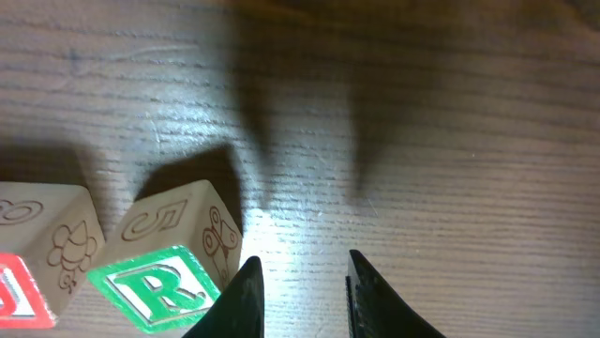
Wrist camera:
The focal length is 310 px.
* **Euclidean distance to the light-wood cube at pixel x=163, y=271 from fingertips:** 4 centimeters
